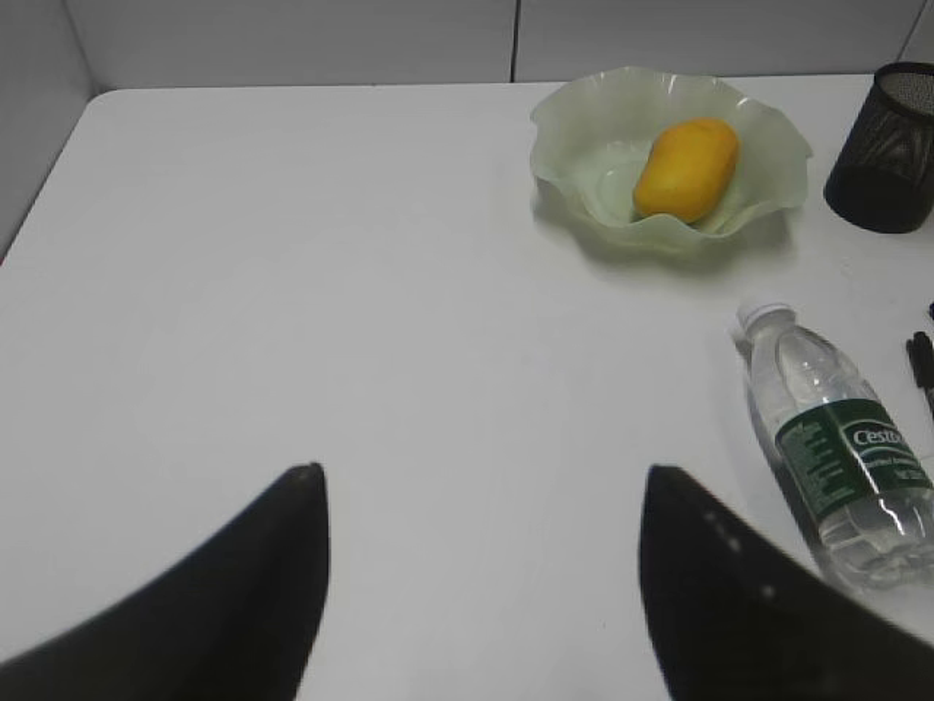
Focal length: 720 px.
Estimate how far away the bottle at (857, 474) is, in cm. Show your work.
Physical span: about 16.6 cm
Opposite edges: (772, 303), (910, 579)
Span in the image = sqrt((910 - 772)^2 + (579 - 303)^2) = 309 px
Depth = focal length * physical span / span in the image = 720 * 16.6 / 309 = 38.7 cm
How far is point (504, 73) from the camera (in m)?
0.700
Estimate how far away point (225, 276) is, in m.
0.506
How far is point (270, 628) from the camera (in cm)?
9.2
